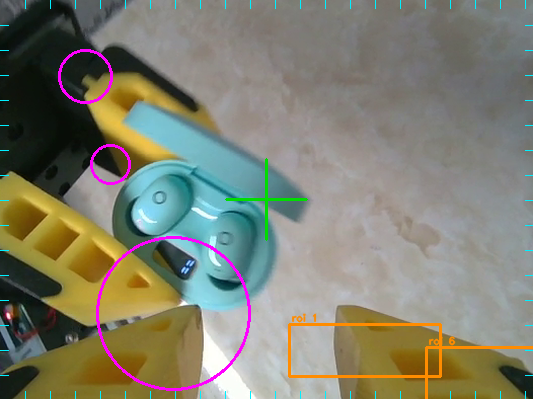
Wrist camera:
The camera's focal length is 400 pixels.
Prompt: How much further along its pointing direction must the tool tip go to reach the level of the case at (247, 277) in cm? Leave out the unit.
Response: 3.2

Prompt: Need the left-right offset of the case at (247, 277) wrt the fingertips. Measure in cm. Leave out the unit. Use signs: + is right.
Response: -0.7

